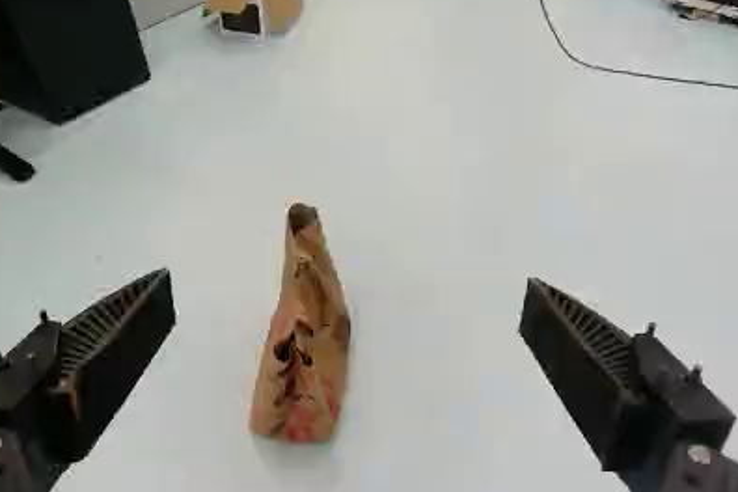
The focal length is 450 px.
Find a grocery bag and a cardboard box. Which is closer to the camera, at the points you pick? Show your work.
Grocery bag: at (302, 355), depth ≈ 78.4 cm
Cardboard box: at (259, 0), depth ≈ 223.4 cm
Depths: 78.4 < 223.4
Answer: grocery bag
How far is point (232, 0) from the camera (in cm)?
217.2
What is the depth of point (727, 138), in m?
1.747
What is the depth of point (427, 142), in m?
1.686
